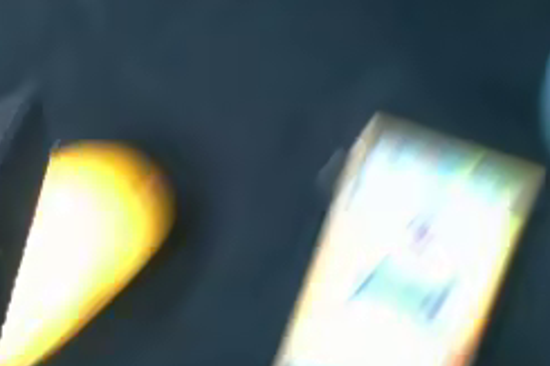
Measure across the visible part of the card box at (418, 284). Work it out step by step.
Real size ≈ 6.5 cm
Opposite edges: (317, 245), (491, 312)
Apparent size = √((491 − 317)² + (312 − 245)²) = 186 px
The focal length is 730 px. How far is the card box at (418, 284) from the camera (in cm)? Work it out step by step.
Distance from the camera = focal length × real size / apparent size = 730 × 6.5 / 186 = 25.5 cm
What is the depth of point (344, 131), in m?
0.277
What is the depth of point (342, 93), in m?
0.276
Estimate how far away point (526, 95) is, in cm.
25.8
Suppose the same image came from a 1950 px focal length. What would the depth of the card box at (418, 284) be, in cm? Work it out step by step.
Distance from the camera = focal length × real size / apparent size = 1950 × 6.5 / 186 = 68.1 cm
